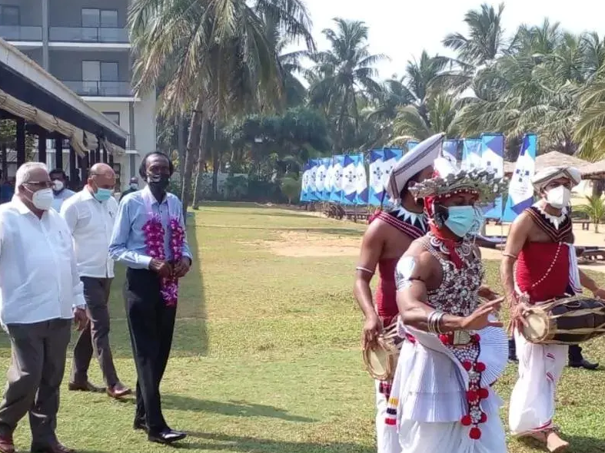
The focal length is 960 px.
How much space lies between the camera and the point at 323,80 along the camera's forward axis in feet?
231

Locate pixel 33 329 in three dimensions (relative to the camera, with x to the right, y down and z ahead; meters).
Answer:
(-1.59, 0.61, 5.63)

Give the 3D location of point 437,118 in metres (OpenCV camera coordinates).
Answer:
(7.98, -6.39, 57.21)

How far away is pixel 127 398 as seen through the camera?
24.6ft

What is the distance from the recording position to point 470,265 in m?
4.31

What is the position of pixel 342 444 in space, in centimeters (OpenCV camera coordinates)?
(27, 145, 630)

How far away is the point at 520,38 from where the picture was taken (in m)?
60.2

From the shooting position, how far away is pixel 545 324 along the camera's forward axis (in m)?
5.78

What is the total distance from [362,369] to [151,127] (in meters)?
43.8

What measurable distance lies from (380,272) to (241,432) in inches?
82.1

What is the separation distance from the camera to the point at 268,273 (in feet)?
60.4

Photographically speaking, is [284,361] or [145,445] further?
[284,361]

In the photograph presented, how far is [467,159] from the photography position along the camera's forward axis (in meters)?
24.4

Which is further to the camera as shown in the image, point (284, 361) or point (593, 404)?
point (284, 361)

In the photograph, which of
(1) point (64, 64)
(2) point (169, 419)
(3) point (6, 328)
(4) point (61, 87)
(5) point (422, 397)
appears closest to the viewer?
(5) point (422, 397)

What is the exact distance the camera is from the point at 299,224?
3947 centimetres

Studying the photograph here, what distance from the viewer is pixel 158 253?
20.4 ft

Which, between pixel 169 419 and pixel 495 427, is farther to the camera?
pixel 169 419

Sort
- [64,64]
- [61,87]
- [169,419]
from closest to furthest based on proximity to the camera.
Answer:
[169,419] → [61,87] → [64,64]

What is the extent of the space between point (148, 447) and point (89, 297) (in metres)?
1.67

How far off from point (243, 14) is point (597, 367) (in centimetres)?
2806

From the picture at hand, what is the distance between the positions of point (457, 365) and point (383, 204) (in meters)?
1.41

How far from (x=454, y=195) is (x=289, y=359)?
5503 mm
